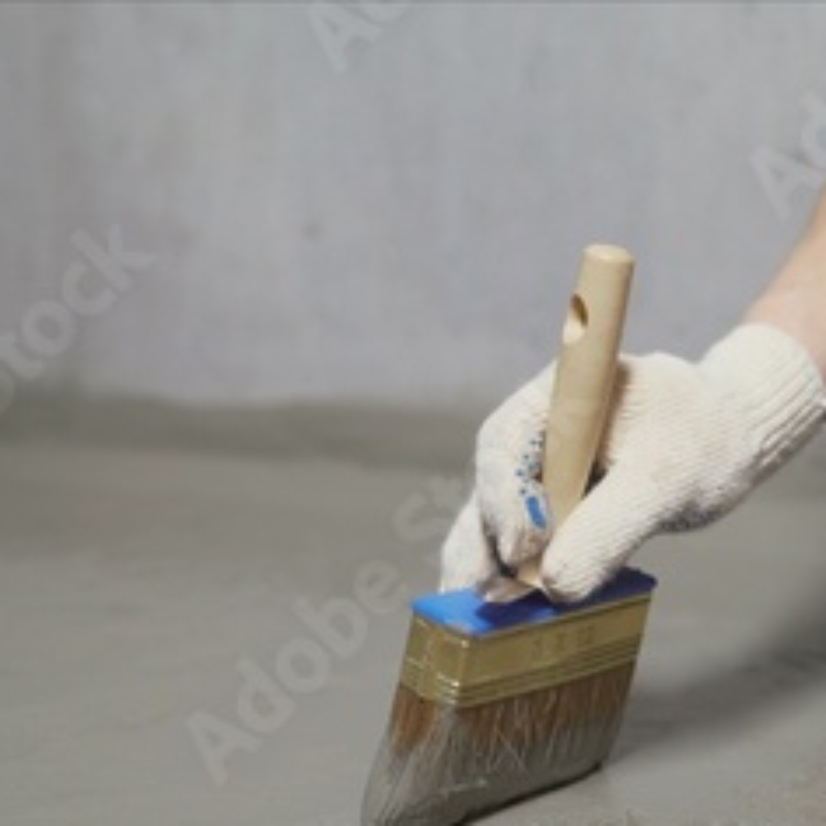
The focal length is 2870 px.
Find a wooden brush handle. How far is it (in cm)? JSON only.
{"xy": [582, 383], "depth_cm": 116.6}
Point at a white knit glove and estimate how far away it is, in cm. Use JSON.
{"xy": [642, 460], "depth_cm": 120.8}
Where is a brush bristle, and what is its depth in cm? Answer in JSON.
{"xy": [488, 750], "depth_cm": 119.9}
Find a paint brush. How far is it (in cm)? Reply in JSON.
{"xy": [523, 645], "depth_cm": 118.4}
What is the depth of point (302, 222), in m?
1.69
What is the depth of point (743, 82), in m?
1.61
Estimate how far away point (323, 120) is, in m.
1.66
